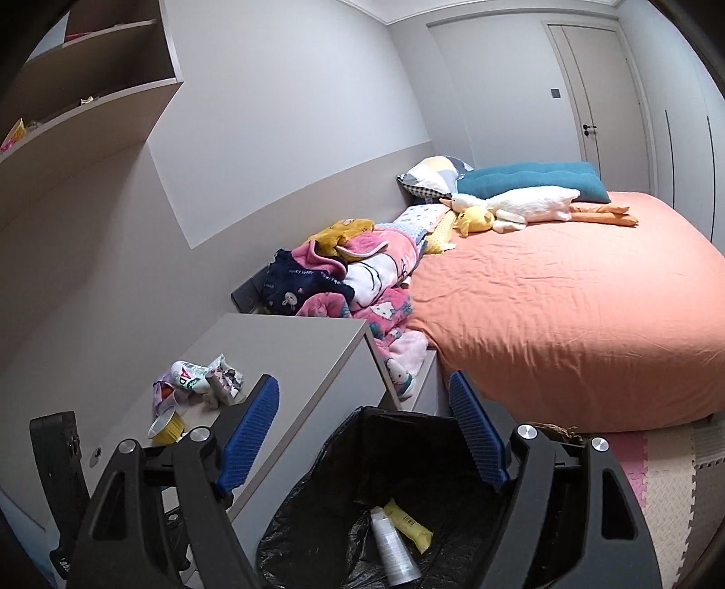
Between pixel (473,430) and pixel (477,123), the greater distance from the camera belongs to pixel (477,123).
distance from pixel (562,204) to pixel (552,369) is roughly 98.4 cm
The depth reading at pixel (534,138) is 193.3 cm.
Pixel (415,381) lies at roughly 75.1 cm from the camera.
